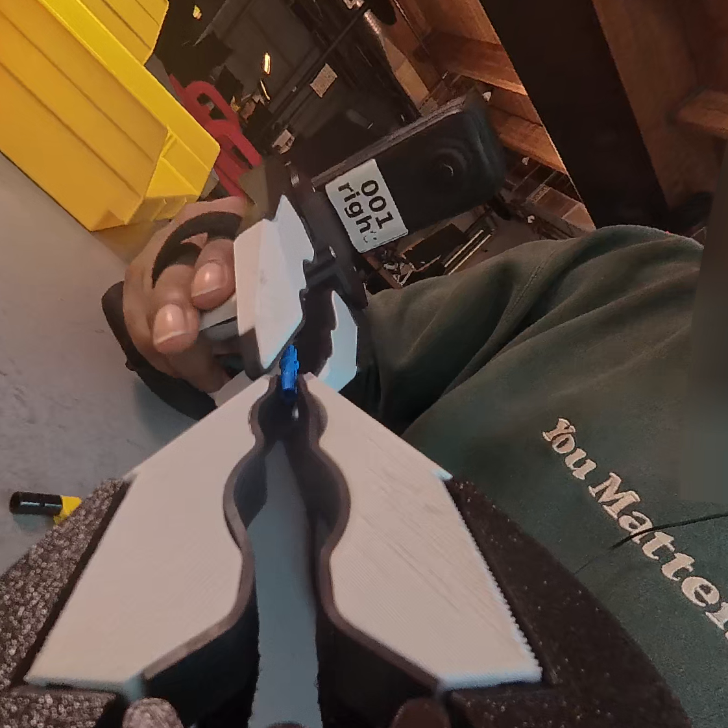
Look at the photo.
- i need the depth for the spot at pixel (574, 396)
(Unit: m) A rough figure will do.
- 0.32 meters
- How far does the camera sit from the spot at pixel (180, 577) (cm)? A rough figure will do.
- 7 centimeters
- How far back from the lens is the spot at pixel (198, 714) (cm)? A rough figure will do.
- 6 centimeters
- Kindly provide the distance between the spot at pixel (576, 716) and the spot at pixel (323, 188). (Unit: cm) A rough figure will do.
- 26 centimeters
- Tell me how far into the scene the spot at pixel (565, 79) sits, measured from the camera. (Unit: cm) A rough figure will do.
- 432 centimeters
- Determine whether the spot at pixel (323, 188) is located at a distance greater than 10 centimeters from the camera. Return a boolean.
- True
